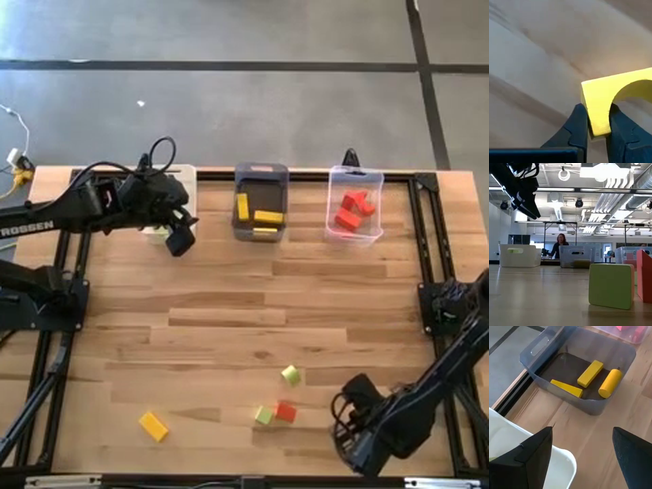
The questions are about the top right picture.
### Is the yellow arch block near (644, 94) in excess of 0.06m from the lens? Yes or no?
Yes

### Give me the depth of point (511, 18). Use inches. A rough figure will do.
Approximately 5in

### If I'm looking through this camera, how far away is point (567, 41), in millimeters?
Approximately 129mm

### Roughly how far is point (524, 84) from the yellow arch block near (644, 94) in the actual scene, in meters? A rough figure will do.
Approximately 0.09m

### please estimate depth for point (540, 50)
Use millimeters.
Approximately 132mm

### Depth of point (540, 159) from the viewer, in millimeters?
Approximately 36mm

